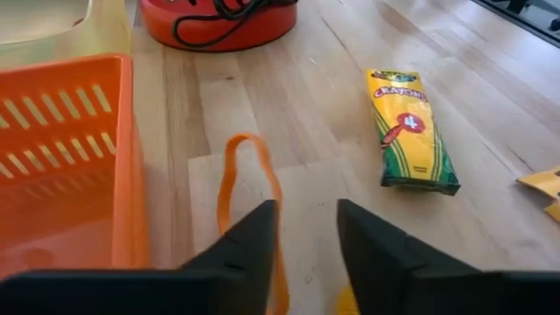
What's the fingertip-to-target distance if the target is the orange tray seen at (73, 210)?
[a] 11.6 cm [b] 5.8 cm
a
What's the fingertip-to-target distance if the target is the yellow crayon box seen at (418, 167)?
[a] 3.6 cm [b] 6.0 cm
b
